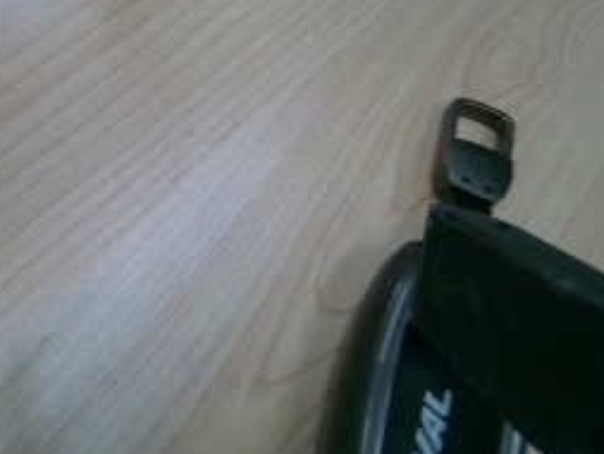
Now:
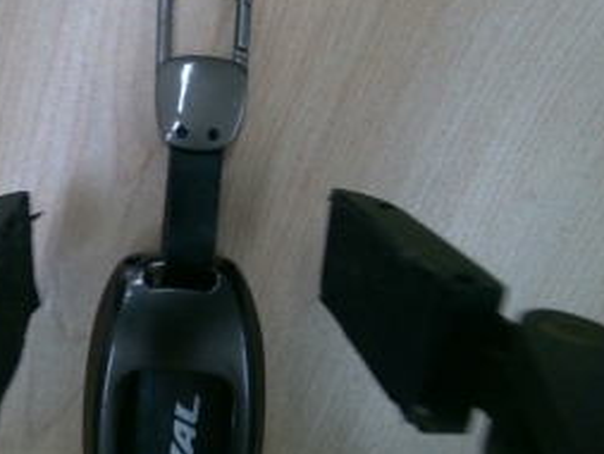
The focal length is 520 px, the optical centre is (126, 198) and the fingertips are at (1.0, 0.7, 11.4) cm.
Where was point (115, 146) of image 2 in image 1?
[394, 185]
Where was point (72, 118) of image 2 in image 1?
[366, 157]
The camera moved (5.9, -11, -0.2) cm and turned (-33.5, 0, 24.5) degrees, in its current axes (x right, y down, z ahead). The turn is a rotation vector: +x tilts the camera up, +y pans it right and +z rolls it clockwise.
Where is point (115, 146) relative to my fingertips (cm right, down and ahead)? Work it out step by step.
Match in image 1: (394, 185)
Lens distortion: small
With the camera's turn undone = (394, 185) rotated by (33.5, 0, -24.5) degrees = (359, -318)
Shift in y = -318 - 146 = -464 px
Pixels from centre = -318 - 198 = -516 px
Depth = (focal length × move down - pixels from centre × move ahead) / shift = (520 × (-11) - (-516) × (-0.2)) / (-464) = (-5720 - 103.2) / (-464) = -5823.2 / (-464) = 12.5 cm
Right of the camera = (x - centre x) × depth / focal length = (115 - 126) × 12.5 / 520 = -0.3 cm
Down from the camera = (y - centre y) × depth / focal length = (146 - 198) × 12.5 / 520 = -1.2 cm
Offset = (right, down, depth) - fingertips = (-0.3, -1.2, 12.5) - (1.0, 0.7, 11.4) = (-1.3, -1.9, 1.1) cm
Is that point where the fingertips would close? no
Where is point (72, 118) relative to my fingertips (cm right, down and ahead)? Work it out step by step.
Match in image 1: (366, 157)
Lens distortion: small
With the camera's turn undone = (366, 157) rotated by (33.5, 0, -24.5) degrees = (316, -347)
Shift in y = -347 - 118 = -465 px
Pixels from centre = -347 - 198 = -545 px
Depth = (focal length × move down - pixels from centre × move ahead) / shift = (520 × (-11) - (-545) × (-0.2)) / (-465) = (-5720 - 109) / (-465) = -5829 / (-465) = 12.5 cm
Right of the camera = (x - centre x) × depth / focal length = (72 - 126) × 12.5 / 520 = -1.3 cm
Down from the camera = (y - centre y) × depth / focal length = (118 - 198) × 12.5 / 520 = -1.9 cm
Offset = (right, down, depth) - fingertips = (-1.3, -1.9, 12.5) - (1.0, 0.7, 11.4) = (-2.3, -2.6, 1.1) cm
Is that point where the fingertips would close? no
